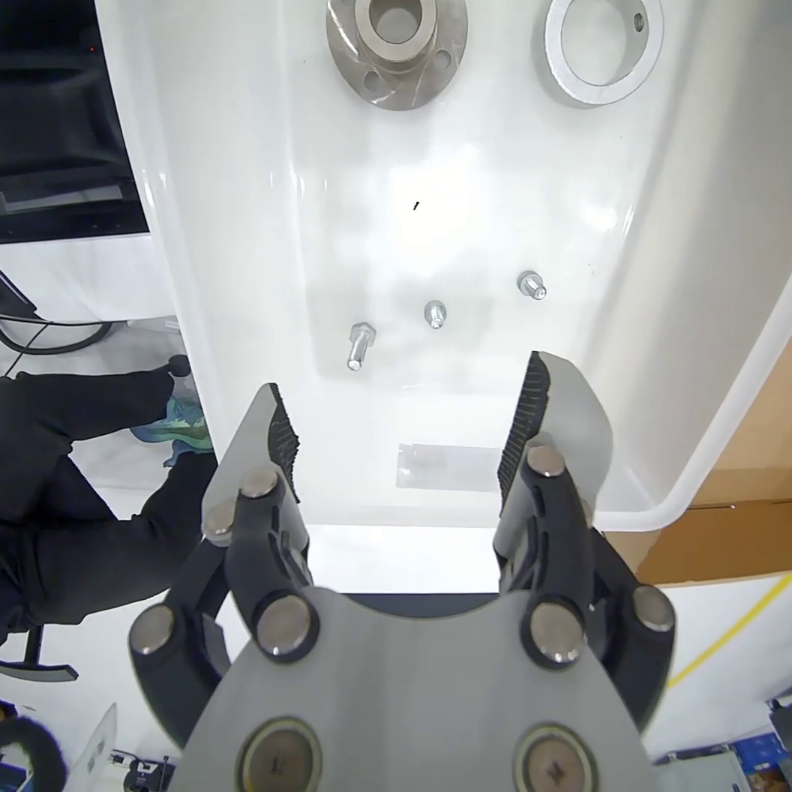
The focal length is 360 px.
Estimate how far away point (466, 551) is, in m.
0.330
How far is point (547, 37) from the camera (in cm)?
13.1
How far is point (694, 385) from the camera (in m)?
0.152
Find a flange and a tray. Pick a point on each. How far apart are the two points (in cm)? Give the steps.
Flange: at (352, 61), depth ≈ 13.9 cm
Tray: at (486, 187), depth ≈ 17.3 cm
Difference across the image ≈ 6.8 cm
Depth difference = 17.3 - 13.9 = 3.4 cm
Distance = √(difference across the image² + depth difference²) = √(6.8² + 3.4²) = 7.6 cm
